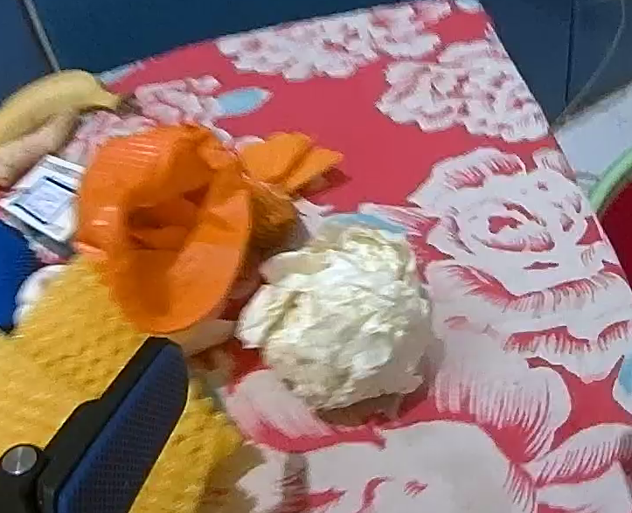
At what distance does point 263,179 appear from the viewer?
0.823 feet

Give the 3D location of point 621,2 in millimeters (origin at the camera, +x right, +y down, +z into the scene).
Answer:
(620, -523, 889)

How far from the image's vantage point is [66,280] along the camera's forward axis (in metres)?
0.167

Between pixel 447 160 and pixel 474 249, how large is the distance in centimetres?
6.1

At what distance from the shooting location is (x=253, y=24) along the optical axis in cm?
63.4

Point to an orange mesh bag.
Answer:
[178, 221]

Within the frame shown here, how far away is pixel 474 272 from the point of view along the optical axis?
0.205 m

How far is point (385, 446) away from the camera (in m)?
0.170

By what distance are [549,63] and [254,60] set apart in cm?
75.9

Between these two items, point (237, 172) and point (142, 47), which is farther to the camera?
point (142, 47)

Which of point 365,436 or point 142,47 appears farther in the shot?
point 142,47

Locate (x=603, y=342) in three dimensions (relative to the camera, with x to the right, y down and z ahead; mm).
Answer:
(100, 33, 170)

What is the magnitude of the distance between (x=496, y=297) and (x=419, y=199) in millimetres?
65

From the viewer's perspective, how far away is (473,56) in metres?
0.316

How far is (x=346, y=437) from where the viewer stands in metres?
0.176

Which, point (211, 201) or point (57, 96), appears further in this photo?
point (57, 96)

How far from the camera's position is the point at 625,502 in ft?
0.435

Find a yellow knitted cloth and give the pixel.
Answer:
(91, 387)

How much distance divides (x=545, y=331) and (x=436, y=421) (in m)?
0.052
